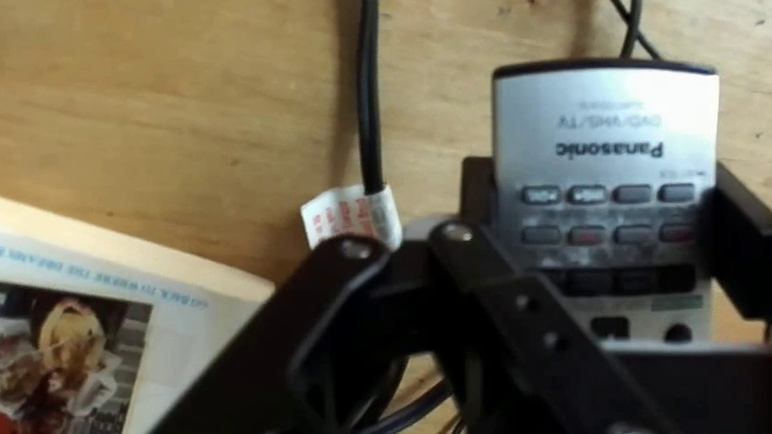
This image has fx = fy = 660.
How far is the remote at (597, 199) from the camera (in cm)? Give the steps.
True span ≈ 4.8 cm
Opposite edges: (484, 195), (698, 203)
Span in the image = √((698 − 484)² + (203 − 195)²) = 214 px
Depth = focal length × true span / span in the image = 660 × 4.8 / 214 = 14.8 cm
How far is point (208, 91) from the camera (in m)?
0.203
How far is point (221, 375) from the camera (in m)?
0.087
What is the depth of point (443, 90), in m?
0.225
